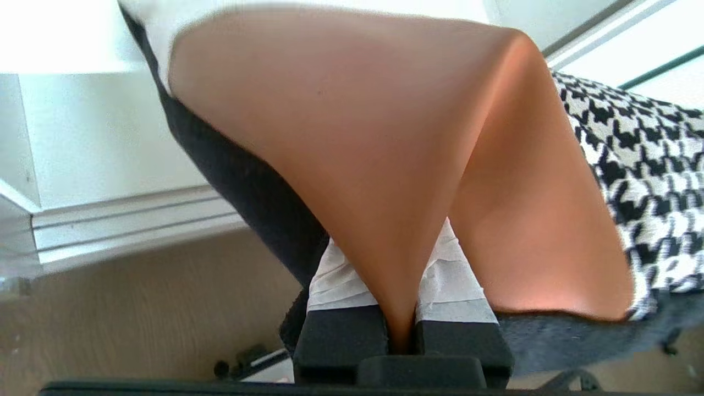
Q: From the camera's point of view, is the spot at pixel (150, 171) more than 100 centimeters away?
A: Nope.
Q: Where along the depth axis is the spot at pixel (52, 102), counting from the camera (centimetres)? A rough figure will do.
A: 65
Q: What's the length of the vector from the spot at pixel (10, 281) to the spot at pixel (161, 138) (centimetres)? A rough figure will do.
A: 34
Q: Would you say the spot at pixel (10, 281) or the spot at pixel (161, 138) is farther from the camera?
A: spot at pixel (161, 138)
Q: Estimate how far from the lens the spot at pixel (229, 218) is. [centimetres] A rough figure will do.
A: 75
